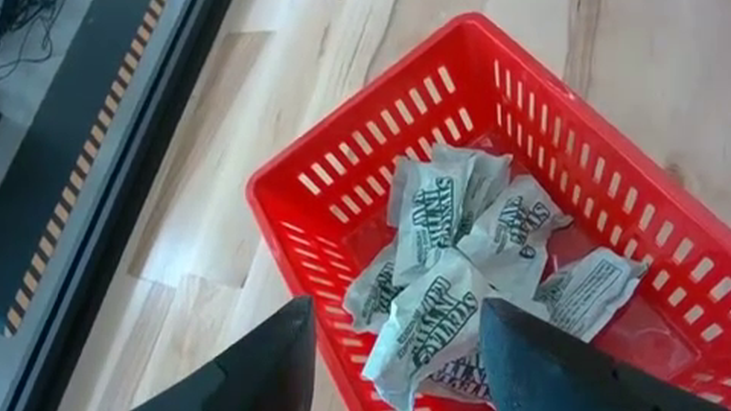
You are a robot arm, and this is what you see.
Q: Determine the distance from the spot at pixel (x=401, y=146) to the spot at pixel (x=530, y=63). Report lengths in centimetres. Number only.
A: 6.4
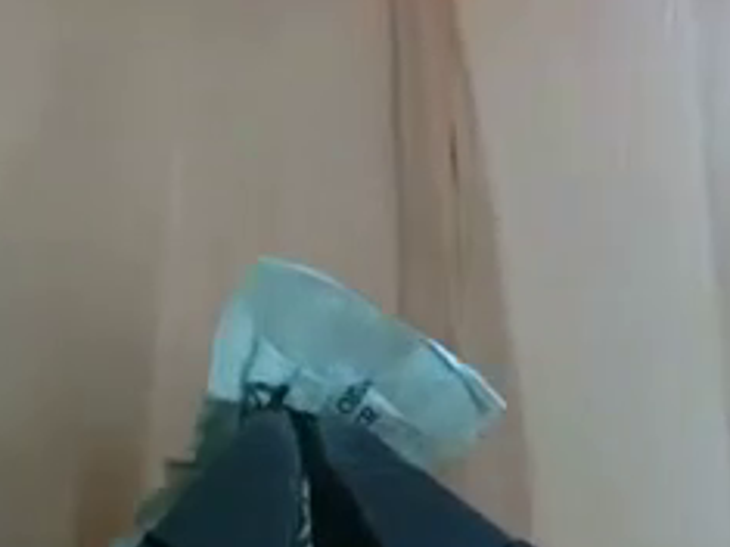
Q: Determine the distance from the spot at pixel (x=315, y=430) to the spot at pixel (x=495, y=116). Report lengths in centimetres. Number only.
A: 7.5
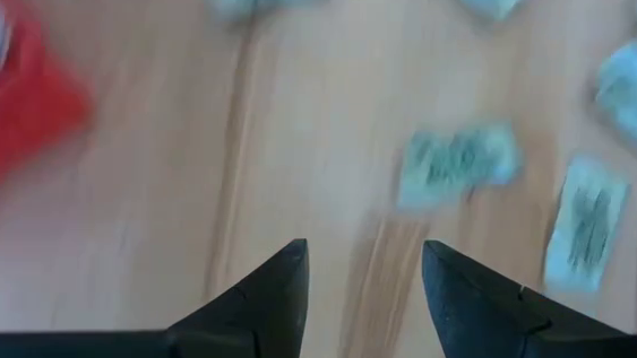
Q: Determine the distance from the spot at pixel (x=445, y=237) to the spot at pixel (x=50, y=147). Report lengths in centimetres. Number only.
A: 16.3
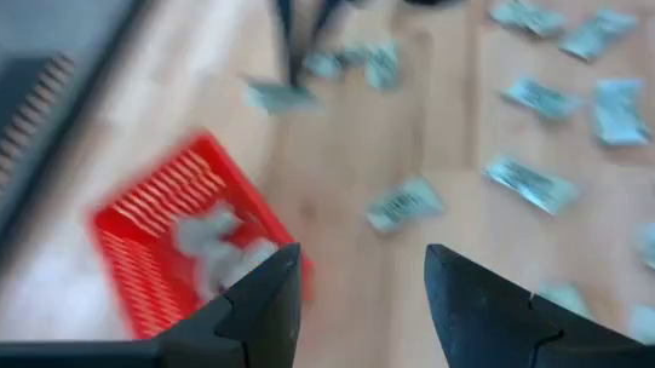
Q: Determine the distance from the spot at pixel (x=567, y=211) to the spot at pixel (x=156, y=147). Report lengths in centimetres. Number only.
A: 35.8
